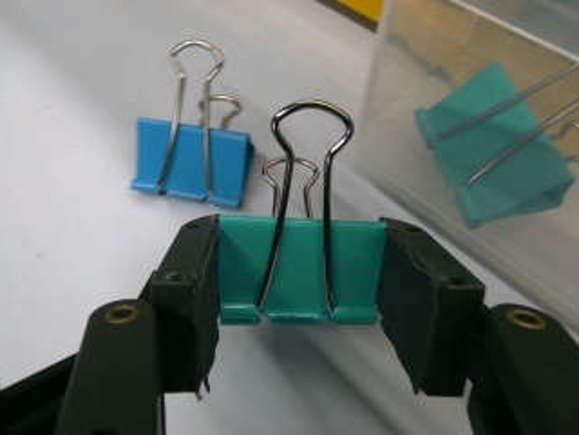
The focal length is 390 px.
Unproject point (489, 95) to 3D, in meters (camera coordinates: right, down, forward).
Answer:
(0.057, -0.035, 0.118)

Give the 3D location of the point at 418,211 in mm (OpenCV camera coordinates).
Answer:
(47, -2, 148)

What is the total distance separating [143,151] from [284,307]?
0.082m

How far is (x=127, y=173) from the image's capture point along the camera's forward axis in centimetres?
15.2

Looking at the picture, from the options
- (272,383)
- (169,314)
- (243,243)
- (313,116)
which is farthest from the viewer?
(313,116)

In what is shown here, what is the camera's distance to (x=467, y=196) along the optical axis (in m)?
0.117

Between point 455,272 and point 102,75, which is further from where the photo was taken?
point 102,75

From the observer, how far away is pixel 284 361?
0.122m

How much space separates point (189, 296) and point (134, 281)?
2.90 inches

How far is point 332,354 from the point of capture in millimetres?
124

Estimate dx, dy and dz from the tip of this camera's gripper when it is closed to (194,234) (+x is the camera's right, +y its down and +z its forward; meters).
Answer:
(-0.022, -0.003, -0.025)

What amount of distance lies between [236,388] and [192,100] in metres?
0.119

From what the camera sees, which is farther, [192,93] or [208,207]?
[192,93]

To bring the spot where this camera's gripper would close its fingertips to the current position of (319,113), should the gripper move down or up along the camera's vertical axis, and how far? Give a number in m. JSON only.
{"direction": "up", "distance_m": 0.051}

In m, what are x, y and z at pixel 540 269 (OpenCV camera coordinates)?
(0.085, 0.017, 0.139)

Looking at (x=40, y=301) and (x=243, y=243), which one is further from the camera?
(x=40, y=301)

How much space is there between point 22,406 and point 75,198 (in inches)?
4.16

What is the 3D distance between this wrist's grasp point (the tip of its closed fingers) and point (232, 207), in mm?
40

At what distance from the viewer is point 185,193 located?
0.142 metres

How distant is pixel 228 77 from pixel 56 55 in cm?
8.7

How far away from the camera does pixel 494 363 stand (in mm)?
64

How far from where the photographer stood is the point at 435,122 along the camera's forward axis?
0.127 meters

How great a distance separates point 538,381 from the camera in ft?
0.180

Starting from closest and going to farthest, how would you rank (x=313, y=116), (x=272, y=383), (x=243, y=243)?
(x=243, y=243) < (x=272, y=383) < (x=313, y=116)

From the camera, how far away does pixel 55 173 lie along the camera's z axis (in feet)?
0.498

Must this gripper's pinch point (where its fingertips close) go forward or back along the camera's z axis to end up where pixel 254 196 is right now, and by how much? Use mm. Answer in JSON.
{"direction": "forward", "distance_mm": 36}
